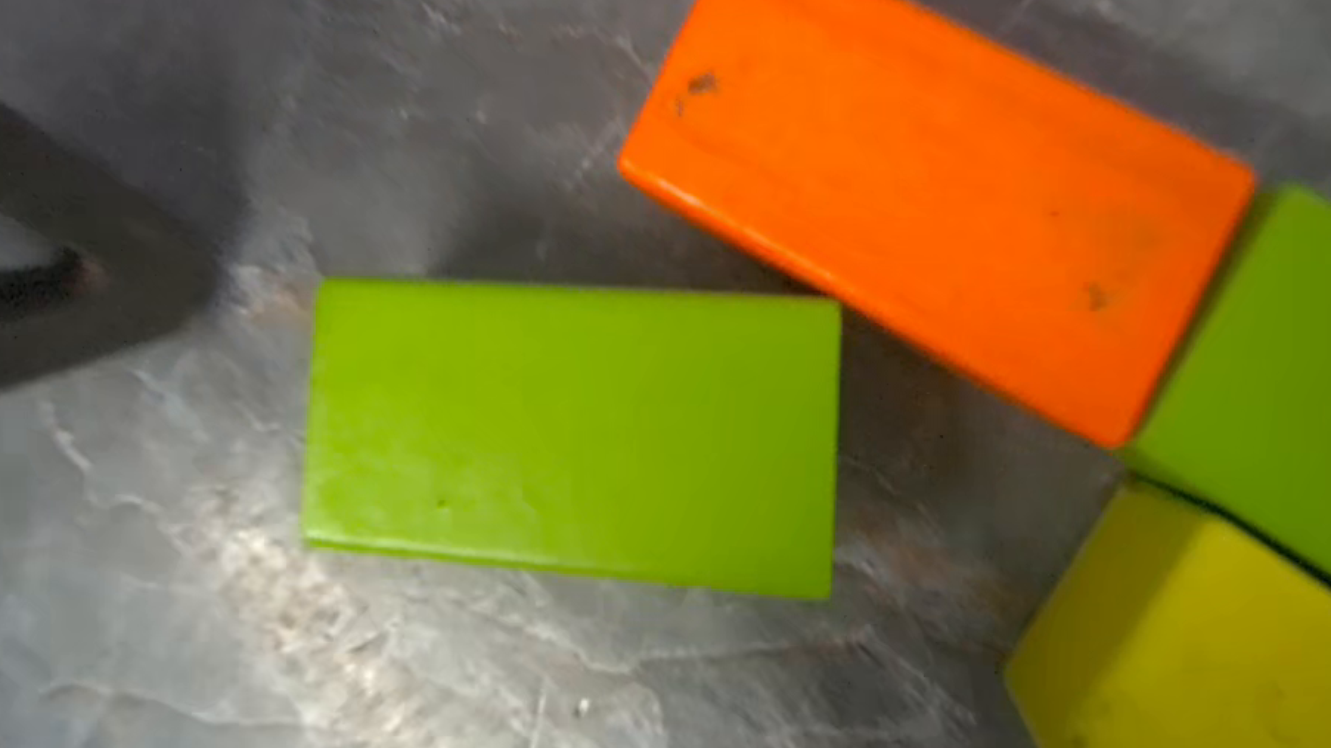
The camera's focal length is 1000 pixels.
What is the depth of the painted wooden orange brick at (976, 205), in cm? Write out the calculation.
True size ≈ 5.6 cm
Edges: (670, 53), (1193, 314)
Apparent size = √((1193 − 670)² + (314 − 53)²) = 585 px
Depth = focal length × true size ÷ apparent size = 1000 × 5.6 ÷ 585 = 9.6 cm
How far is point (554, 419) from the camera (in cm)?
10.5
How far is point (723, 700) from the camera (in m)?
0.129
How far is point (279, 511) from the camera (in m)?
0.142
